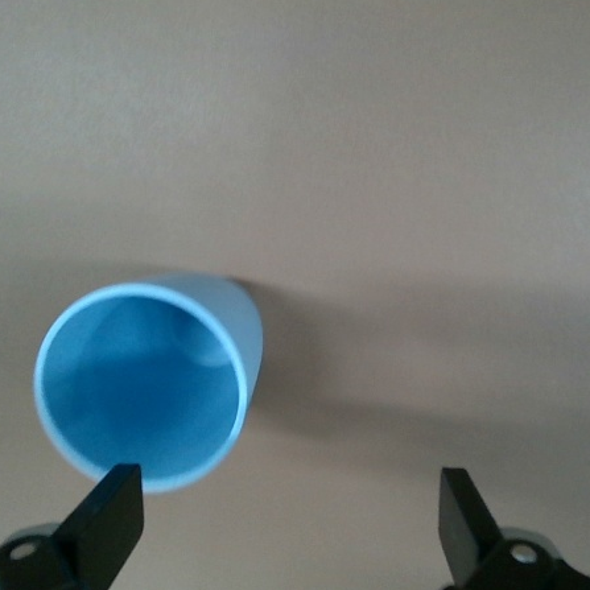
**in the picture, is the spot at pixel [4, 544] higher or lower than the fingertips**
lower

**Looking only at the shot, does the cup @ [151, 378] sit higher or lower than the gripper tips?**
higher

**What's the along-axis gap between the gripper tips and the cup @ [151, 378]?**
roughly 99 mm

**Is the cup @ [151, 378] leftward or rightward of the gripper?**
left

